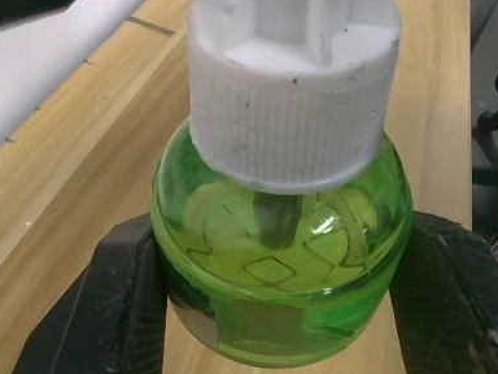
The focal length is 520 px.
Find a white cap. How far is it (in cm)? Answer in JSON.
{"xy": [295, 24], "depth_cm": 5.4}
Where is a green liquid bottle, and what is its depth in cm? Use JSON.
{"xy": [278, 279], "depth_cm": 7.0}
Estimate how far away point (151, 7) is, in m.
0.446
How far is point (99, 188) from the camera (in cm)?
29.3
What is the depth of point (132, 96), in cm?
35.6
